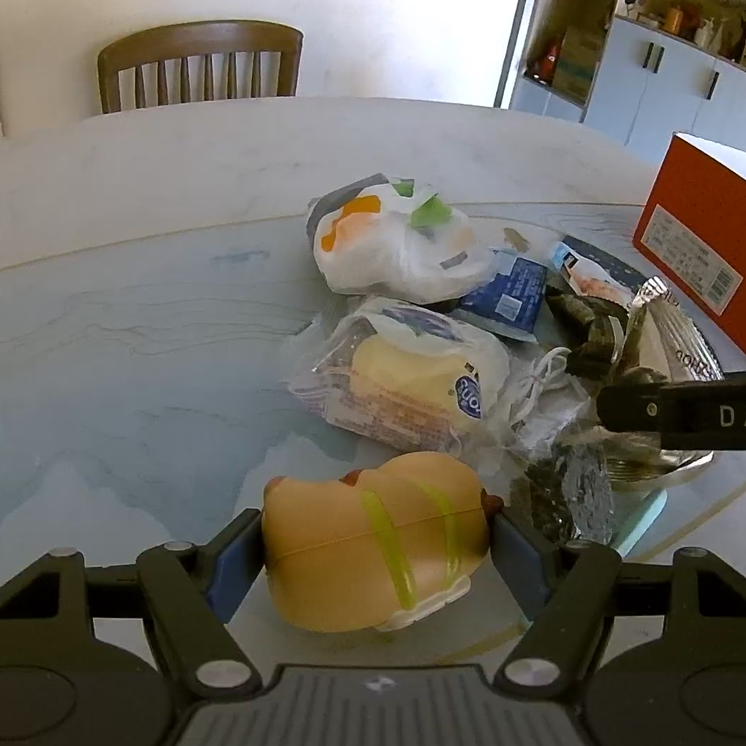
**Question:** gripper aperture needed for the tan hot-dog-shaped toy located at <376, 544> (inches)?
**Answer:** Close to 2.3 in.

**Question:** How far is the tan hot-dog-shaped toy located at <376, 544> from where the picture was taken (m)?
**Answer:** Close to 0.122 m.

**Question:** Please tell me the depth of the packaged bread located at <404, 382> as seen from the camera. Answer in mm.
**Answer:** Somewhere near 196 mm.

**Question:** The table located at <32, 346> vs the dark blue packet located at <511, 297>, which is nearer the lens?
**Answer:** The table is the nearer one.

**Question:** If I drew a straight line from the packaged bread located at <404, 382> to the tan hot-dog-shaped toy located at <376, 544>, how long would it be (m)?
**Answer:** I'd say 0.085 m.

